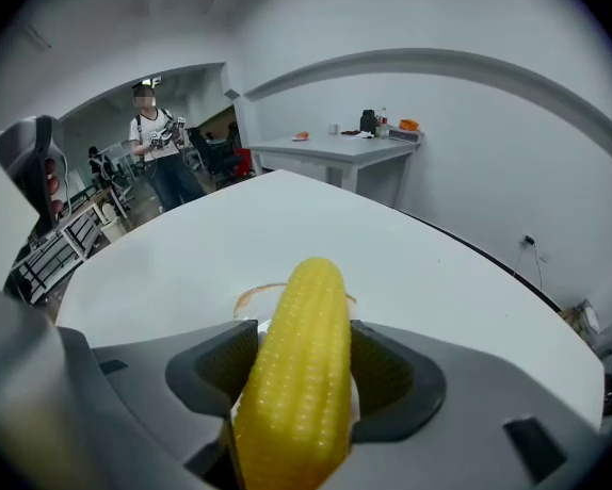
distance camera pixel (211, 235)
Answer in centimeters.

approx. 23.1 cm

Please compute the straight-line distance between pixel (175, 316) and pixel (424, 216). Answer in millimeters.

approx. 1731 mm

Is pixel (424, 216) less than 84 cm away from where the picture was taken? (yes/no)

no

